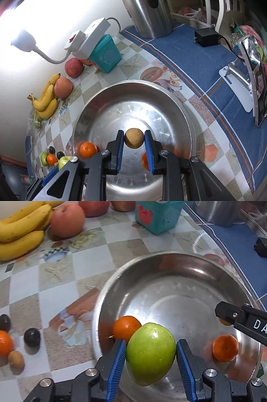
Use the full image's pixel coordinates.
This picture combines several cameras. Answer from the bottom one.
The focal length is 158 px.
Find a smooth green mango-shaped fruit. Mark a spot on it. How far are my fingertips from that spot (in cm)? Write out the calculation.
Where the fingertips would meet: at (148, 342), depth ≈ 13.1 cm
Smooth green mango-shaped fruit: at (151, 354), depth ≈ 10.4 cm
Ahead = object depth - fingertip depth = 10.4 - 13.1 = -2.7 cm
Right of the fingertips ≈ 0.2 cm
Down from the fingertips ≈ 0.2 cm
Distance = √(ahead² + right² + down²) = √((-2.7)² + 0.2² + 0.2²) = 2.7 cm
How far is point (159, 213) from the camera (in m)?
0.250
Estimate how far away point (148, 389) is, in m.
0.169
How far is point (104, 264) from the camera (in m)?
0.246
